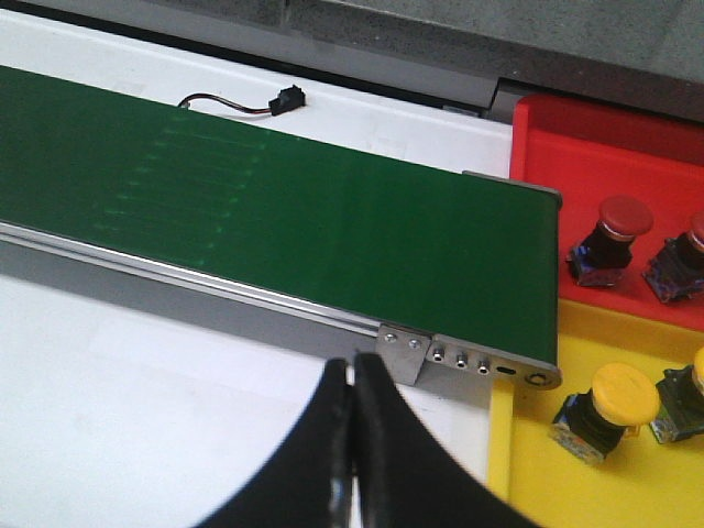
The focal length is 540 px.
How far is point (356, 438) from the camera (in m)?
0.092
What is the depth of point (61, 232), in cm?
35.9
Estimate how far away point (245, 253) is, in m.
0.361
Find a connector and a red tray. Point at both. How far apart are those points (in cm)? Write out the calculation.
Connector: at (292, 98), depth ≈ 56.4 cm
Red tray: at (587, 151), depth ≈ 56.1 cm
Offset in the image plane ≈ 31.0 cm
Depth offset = 56.4 − 56.1 = 0.3 cm
Distance = √(offset in the image plane² + depth offset²) = √(31.0² + 0.3²) = 31.0 cm
